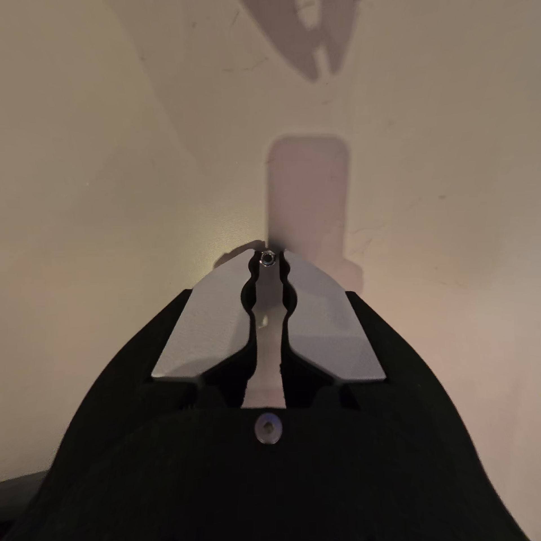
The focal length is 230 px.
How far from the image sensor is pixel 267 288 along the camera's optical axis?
0.491ft

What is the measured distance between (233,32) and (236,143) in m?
0.056

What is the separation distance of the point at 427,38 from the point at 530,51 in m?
0.059

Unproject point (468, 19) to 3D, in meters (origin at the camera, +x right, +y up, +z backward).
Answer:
(0.108, 0.137, -0.124)

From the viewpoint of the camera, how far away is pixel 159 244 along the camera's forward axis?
143 millimetres

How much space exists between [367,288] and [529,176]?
118mm

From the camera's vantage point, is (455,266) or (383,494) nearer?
(383,494)

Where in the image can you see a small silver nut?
[266, 259]

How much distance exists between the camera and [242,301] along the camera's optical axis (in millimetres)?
88

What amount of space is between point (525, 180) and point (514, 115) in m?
0.038

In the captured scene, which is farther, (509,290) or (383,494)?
(509,290)

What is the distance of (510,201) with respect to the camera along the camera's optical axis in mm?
142

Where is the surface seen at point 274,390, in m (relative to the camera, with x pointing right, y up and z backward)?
(0.003, -0.086, -0.163)

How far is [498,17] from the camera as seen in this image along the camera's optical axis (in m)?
0.123

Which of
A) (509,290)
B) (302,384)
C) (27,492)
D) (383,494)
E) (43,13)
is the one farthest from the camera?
(27,492)

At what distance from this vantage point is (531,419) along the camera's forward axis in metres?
0.171

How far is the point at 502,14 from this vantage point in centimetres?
12.3

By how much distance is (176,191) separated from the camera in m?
0.138
